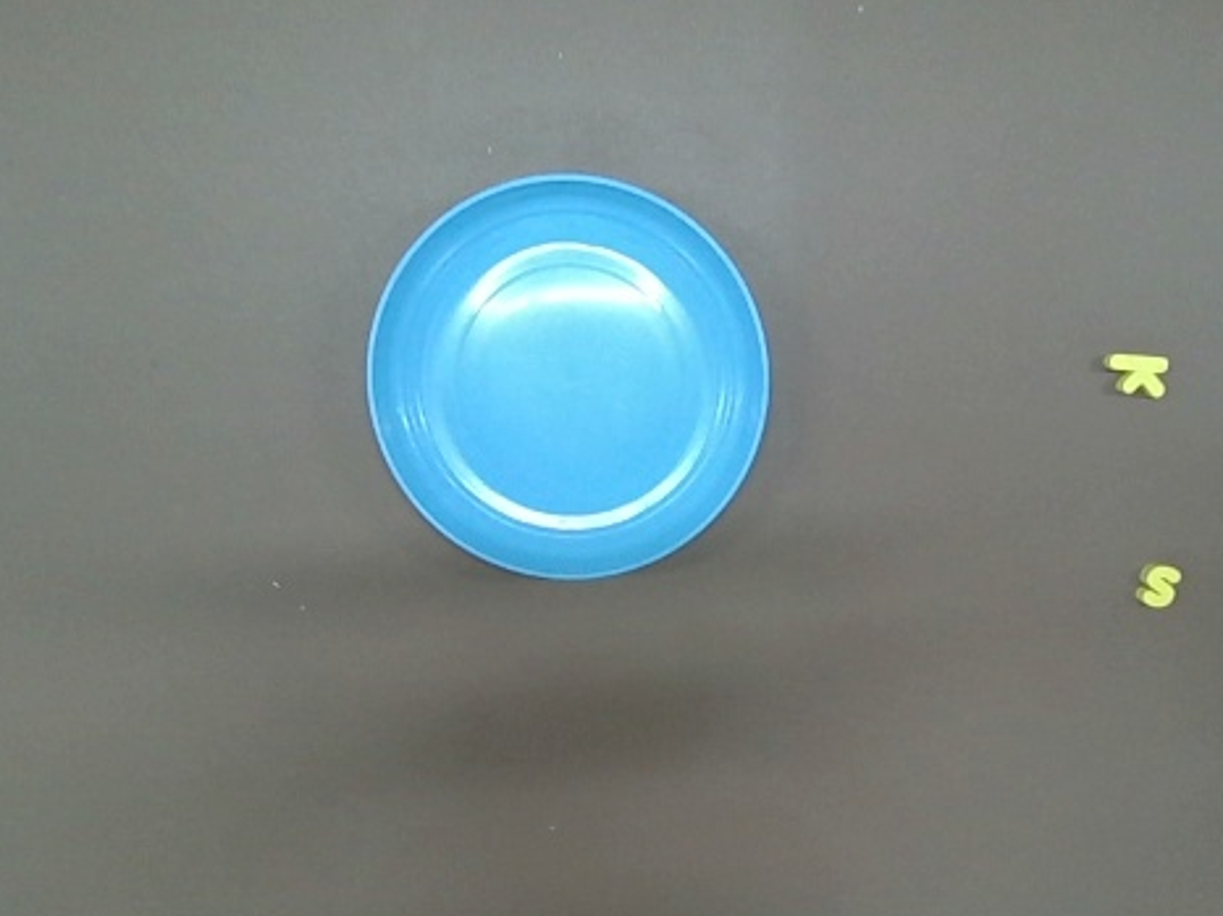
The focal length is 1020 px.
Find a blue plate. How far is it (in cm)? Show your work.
Location: (568, 363)
Opposite edges: (368, 376), (767, 376)
Span in pixels = 767 − 368 = 399 px
Physical span ≈ 19.7 cm
Depth = focal length × physical span / span in pixels = 1020 × 19.7 / 399 = 50.4 cm
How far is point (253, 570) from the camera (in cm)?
53.0
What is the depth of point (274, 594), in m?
0.533
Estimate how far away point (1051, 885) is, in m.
0.613
